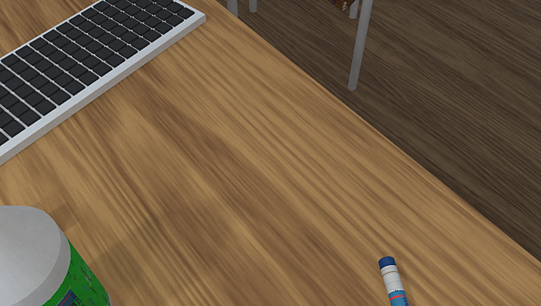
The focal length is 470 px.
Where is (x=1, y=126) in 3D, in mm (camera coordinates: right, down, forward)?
(-276, -27, 488)

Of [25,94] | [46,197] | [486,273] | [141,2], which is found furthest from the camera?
[141,2]

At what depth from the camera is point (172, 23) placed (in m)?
0.59

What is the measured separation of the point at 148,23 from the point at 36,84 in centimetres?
15.1

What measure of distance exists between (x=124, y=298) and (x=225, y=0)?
163.6 cm

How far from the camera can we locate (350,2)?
54.5 centimetres

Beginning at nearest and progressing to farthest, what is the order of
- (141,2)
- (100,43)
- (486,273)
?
(486,273), (100,43), (141,2)

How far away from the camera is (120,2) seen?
61.6cm

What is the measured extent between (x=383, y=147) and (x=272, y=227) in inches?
5.83

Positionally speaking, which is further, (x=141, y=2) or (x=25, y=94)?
(x=141, y=2)

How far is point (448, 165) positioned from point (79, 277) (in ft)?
4.07

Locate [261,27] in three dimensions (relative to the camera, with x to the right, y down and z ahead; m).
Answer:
(-0.032, -0.465, 1.761)

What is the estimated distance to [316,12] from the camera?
5.954 ft

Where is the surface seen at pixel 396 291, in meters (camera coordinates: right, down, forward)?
(0.102, 0.111, 0.383)

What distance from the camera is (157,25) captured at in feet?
1.92

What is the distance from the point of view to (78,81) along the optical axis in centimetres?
52.7

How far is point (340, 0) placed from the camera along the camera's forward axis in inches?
21.13

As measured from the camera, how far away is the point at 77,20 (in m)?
0.59

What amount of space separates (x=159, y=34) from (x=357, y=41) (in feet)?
3.07

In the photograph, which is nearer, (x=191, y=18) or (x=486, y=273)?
(x=486, y=273)

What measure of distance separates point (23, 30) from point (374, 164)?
47.3cm

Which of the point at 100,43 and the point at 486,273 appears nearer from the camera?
the point at 486,273

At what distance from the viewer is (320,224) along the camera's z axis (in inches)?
17.16
